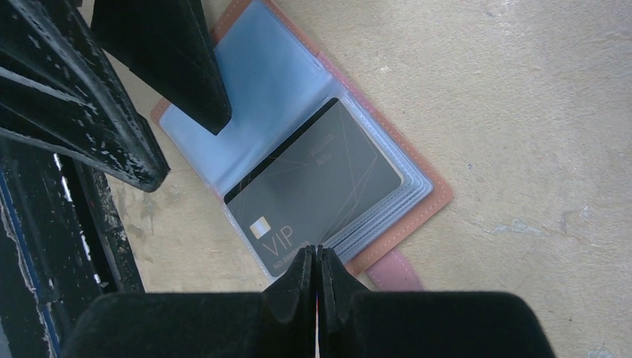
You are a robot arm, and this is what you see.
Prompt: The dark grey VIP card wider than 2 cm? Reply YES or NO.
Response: YES

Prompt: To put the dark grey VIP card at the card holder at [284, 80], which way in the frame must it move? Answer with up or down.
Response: up

